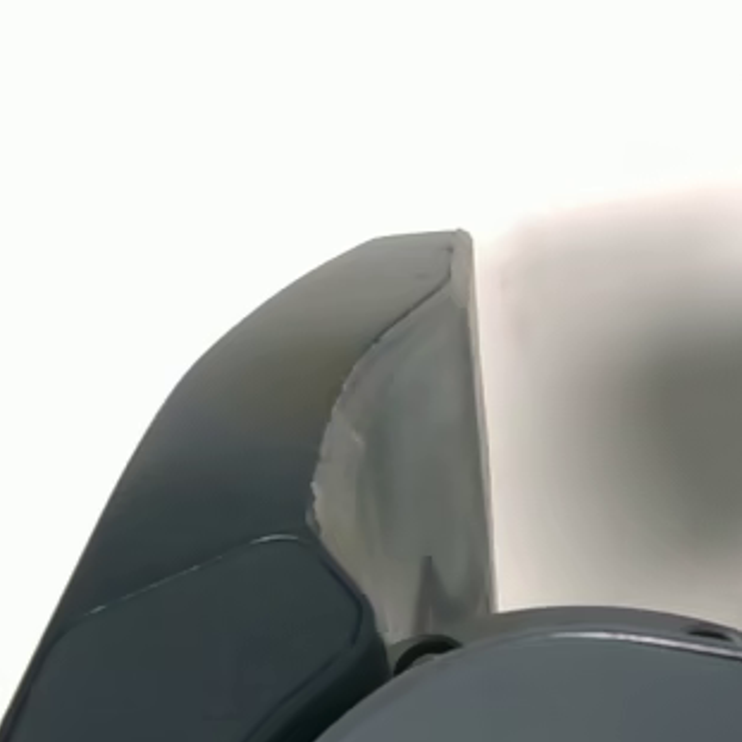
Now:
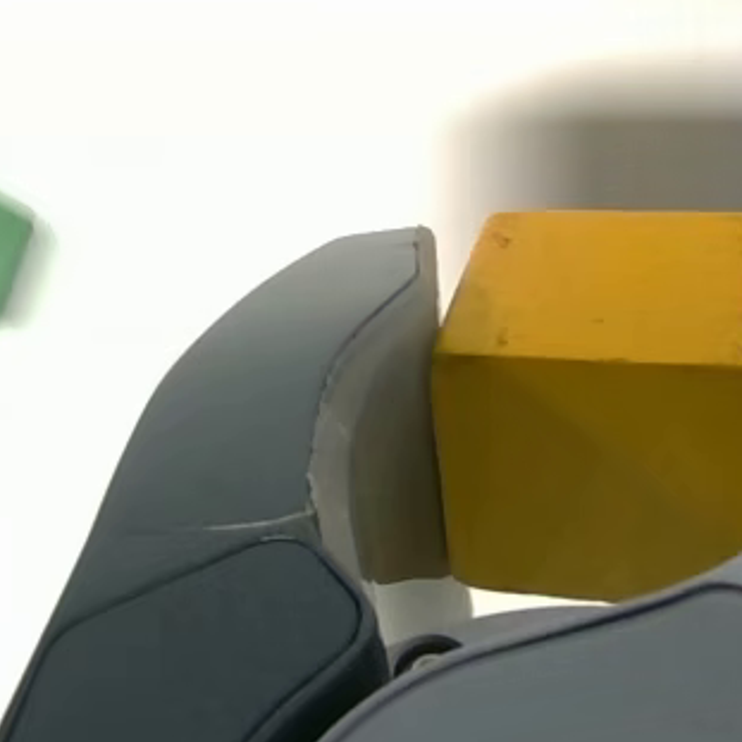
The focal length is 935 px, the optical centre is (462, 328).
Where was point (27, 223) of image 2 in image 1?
out of view
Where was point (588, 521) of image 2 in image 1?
out of view
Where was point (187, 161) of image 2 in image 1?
out of view
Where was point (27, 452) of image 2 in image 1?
out of view
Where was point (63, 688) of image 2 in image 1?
on the gripper
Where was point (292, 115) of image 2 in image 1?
out of view
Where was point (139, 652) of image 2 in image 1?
on the gripper
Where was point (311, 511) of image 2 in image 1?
on the gripper
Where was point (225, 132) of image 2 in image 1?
out of view
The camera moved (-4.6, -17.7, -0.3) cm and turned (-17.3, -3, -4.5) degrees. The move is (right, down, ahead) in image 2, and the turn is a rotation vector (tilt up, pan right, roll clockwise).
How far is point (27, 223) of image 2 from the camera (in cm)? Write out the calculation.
Match in image 1: out of view, so can't triangulate
Estimated depth ≈ 23.7 cm
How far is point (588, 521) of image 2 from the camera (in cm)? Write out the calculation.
Match in image 1: out of view, so can't triangulate
Estimated depth ≈ 11.4 cm
